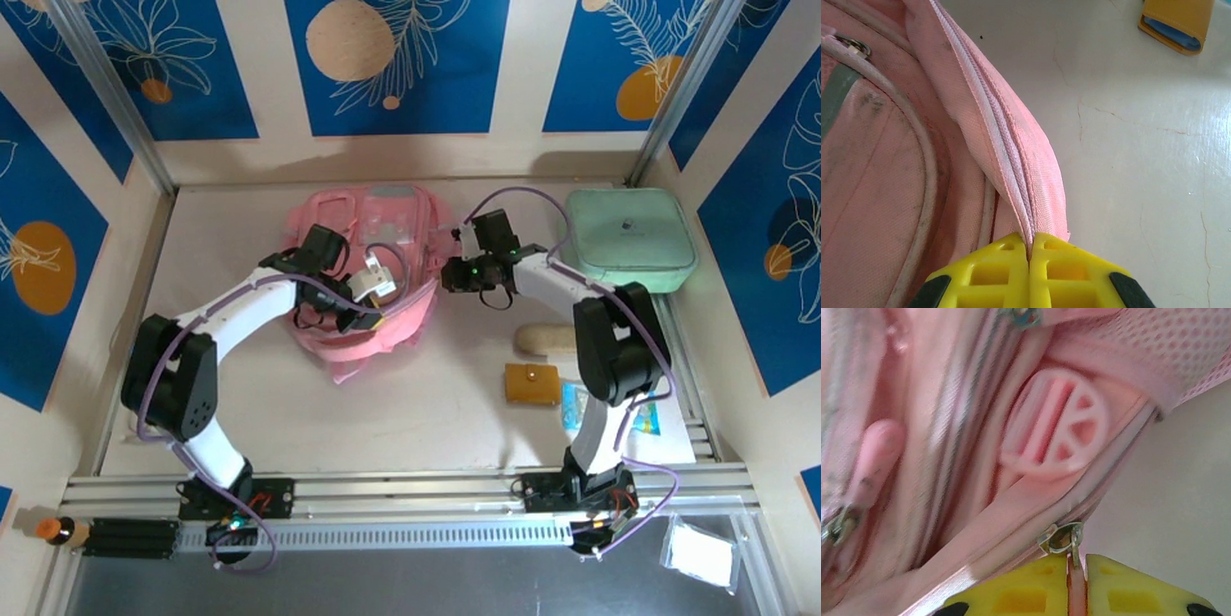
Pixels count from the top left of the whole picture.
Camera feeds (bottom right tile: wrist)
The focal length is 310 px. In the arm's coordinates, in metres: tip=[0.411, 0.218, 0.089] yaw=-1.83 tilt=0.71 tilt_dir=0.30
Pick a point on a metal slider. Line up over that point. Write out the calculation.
Metal slider: pixel (1062, 536)
Going straight down, the gripper lands at: (1136, 539)
Gap right in the image ≈ -0.003 m
Gap up in the image ≈ 0.011 m
Image right, in the arm's axes = (cos(yaw), sin(yaw)) = (cos(-1.83), sin(-1.83)) = (-0.256, -0.967)
Image up, in the arm's axes = (-sin(yaw), cos(yaw)) = (0.967, -0.256)
Move = gap right · image right + gap up · image up = -0.003 · (-0.256, -0.967) + 0.011 · (0.967, -0.256) = (0.011, 0.000) m
Target = tip + move = (0.411, 0.218) + (0.011, 0.000) = (0.422, 0.218) m
Length of the move = √(0.011² + 0.000²) = 0.011 m
Lined up before moving (within 0.02 m)? 0.011 < 0.02, so yes
